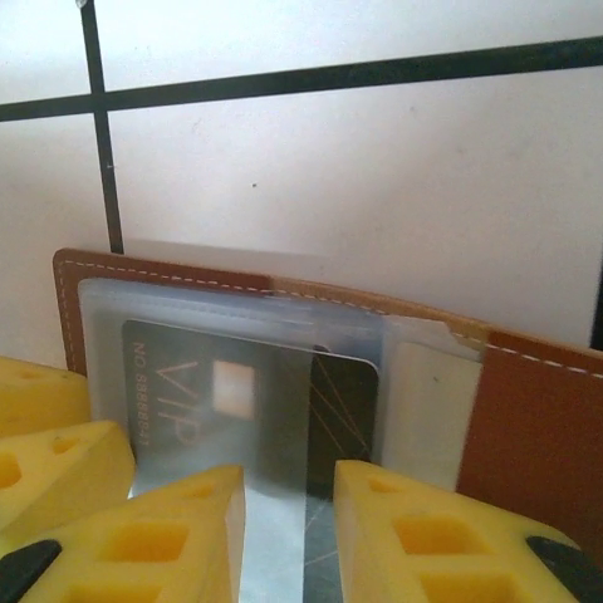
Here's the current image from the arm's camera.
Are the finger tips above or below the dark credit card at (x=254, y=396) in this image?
Below.

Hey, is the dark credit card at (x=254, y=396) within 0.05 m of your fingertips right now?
Yes.

